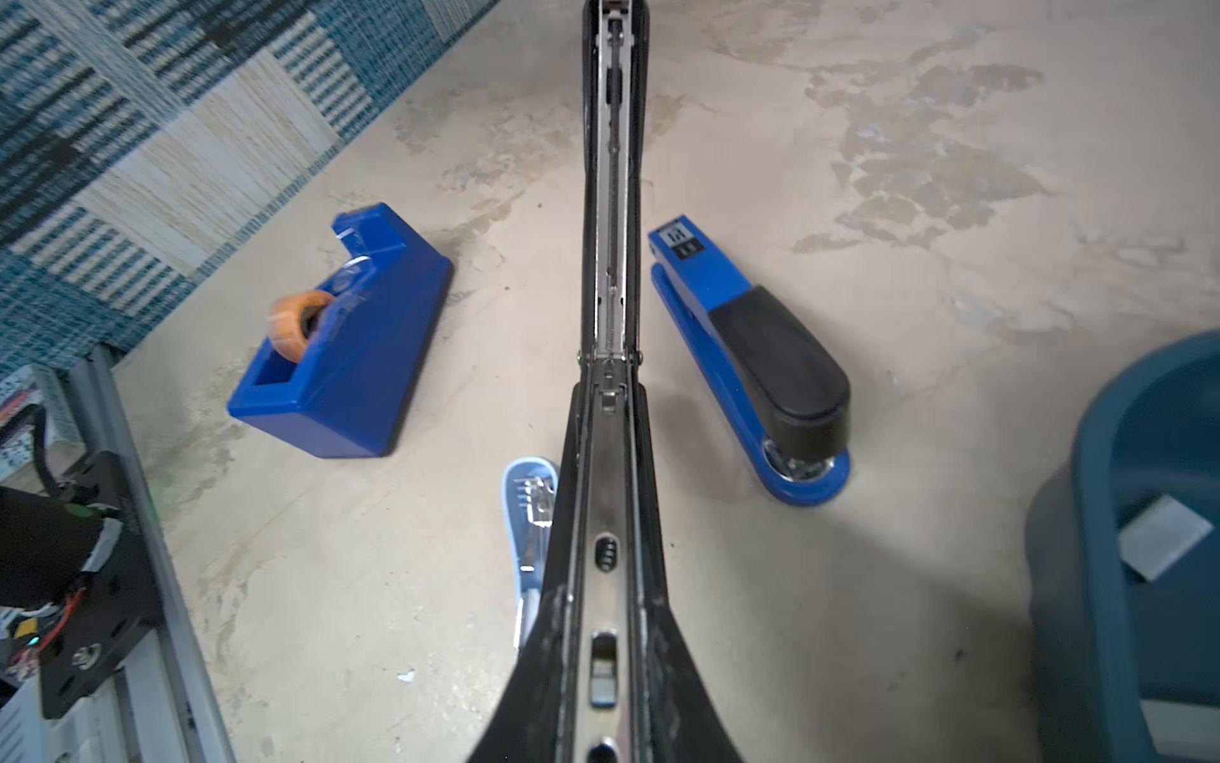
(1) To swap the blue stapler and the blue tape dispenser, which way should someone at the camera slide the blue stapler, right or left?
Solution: left
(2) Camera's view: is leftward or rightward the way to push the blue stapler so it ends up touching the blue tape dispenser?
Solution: leftward
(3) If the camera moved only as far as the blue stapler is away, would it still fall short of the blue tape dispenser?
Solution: yes
